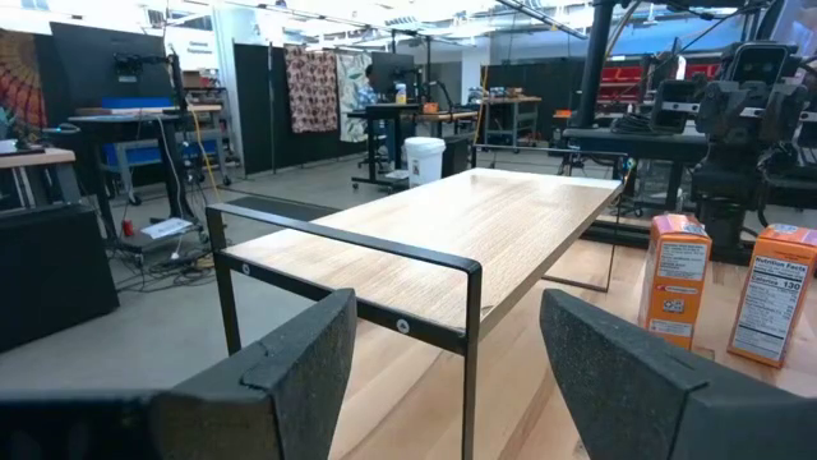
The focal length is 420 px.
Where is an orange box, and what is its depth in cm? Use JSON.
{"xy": [784, 254], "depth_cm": 36.3}
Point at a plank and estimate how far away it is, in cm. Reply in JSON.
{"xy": [503, 217], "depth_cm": 36.0}
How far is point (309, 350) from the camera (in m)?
0.072
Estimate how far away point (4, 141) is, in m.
2.050
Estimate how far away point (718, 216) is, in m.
0.617
